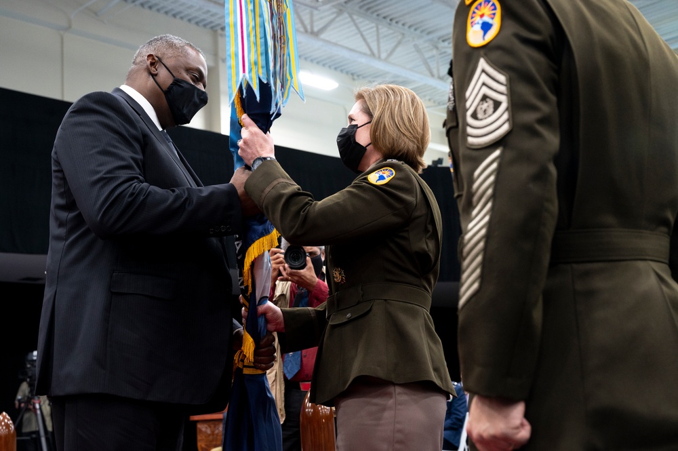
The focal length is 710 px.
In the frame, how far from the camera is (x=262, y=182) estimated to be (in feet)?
5.71

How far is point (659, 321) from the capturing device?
1.01 meters

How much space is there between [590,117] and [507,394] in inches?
16.8

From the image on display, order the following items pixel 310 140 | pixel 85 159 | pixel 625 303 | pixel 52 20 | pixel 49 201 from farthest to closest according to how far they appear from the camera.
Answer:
pixel 310 140
pixel 52 20
pixel 49 201
pixel 85 159
pixel 625 303

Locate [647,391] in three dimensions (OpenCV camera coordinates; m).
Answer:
(0.43, 0.23, 0.98)

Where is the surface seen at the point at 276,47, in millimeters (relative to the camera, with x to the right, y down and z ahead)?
(-178, -511, 2029)

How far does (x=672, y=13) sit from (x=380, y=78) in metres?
4.54

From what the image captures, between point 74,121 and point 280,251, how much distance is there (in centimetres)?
212

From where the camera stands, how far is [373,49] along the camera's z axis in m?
11.1

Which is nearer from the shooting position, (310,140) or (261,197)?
(261,197)

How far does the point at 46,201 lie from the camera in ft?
19.3

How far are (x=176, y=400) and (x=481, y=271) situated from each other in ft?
3.04

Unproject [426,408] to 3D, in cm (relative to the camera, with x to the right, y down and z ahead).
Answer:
(22, 46, 179)

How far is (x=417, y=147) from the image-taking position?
80.0 inches

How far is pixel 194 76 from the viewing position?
2059mm

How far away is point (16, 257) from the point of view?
24.3ft

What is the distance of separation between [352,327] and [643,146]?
93 cm

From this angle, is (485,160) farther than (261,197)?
No

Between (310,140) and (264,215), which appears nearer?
(264,215)

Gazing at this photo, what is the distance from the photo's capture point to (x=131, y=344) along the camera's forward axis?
5.29 ft

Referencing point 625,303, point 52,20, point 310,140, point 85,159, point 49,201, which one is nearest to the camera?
point 625,303

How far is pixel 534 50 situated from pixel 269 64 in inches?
41.1

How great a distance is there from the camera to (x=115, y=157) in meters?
1.68
